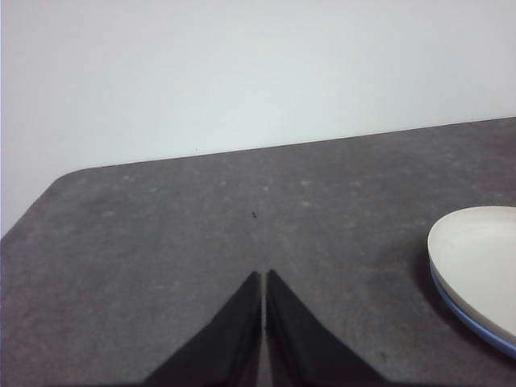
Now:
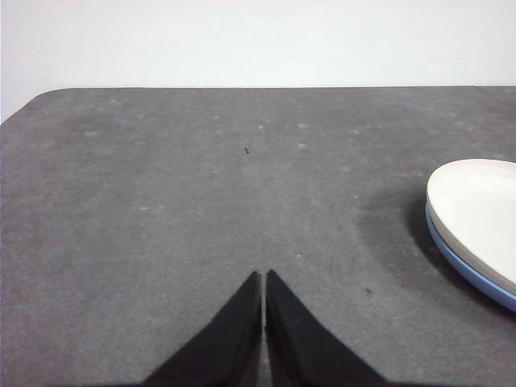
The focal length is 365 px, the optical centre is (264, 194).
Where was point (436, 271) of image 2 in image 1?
[448, 327]
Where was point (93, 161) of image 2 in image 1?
[111, 242]
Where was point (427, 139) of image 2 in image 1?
[427, 184]
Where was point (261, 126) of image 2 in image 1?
[266, 188]
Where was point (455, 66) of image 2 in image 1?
[446, 107]
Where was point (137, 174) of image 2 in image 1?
[153, 251]
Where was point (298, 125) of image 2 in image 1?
[301, 183]
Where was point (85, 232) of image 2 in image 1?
[109, 318]
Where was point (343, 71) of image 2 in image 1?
[339, 124]
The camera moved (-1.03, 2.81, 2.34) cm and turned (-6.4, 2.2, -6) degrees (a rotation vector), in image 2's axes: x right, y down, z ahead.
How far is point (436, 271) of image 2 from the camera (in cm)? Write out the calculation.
Match in image 1: (448, 327)
Lens distortion: small
With the camera's turn undone = (448, 327) rotated by (6.4, -2.2, 6) degrees = (413, 297)
Shift in y = 297 - 271 = 26 px
Pixels from centre = 297 - 194 = 103 px
Depth = (focal length * move down - pixels from centre * move ahead) / shift = (365 * 2.81 - 103 * 2.34) / 26 = (1025.65 - 241.02) / 26 = 784.63 / 26 = 30.2 cm
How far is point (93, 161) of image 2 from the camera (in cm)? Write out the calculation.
Match in image 1: (111, 242)
Lens distortion: small
With the camera's turn undone = (111, 242) rotated by (6.4, -2.2, 6) degrees = (93, 184)
Shift in y = 184 - 161 = 23 px
Pixels from centre = 184 - 194 = -10 px
Depth = (focal length * move down - pixels from centre * move ahead) / shift = (365 * 2.81 - (-10) * 2.34) / 23 = (1025.65 - (-23.4)) / 23 = 1049.05 / 23 = 45.6 cm
